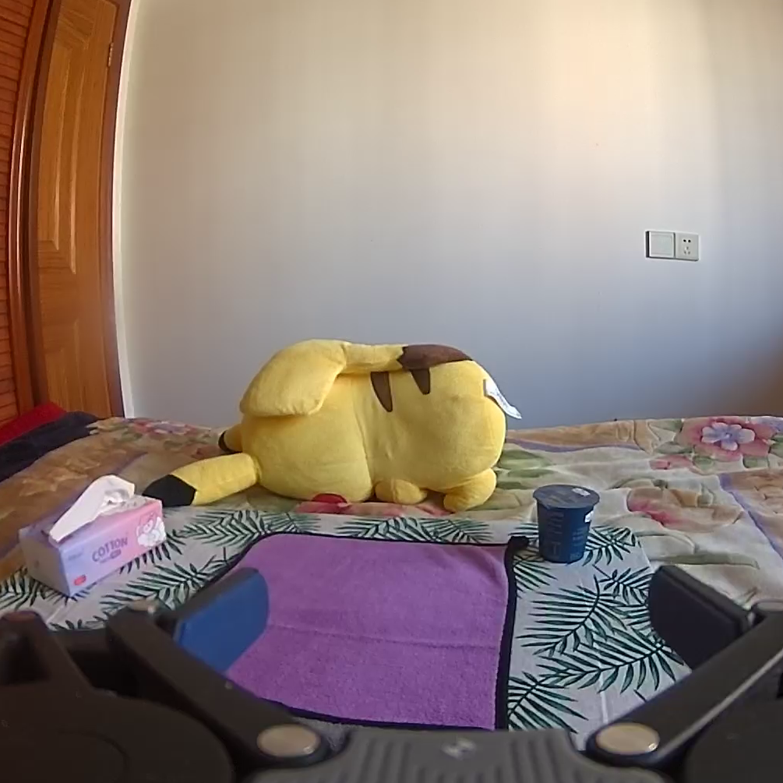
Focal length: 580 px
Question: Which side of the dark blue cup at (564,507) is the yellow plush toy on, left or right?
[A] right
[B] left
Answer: B

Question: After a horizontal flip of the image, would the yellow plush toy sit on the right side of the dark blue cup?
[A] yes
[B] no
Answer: A

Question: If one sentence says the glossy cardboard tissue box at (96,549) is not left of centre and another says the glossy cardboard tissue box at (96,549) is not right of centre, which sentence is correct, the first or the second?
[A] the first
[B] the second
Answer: B

